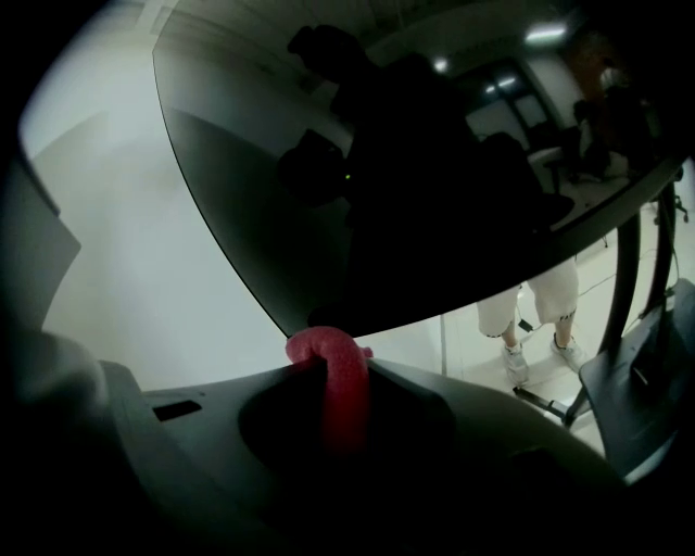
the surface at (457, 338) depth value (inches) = 39.7
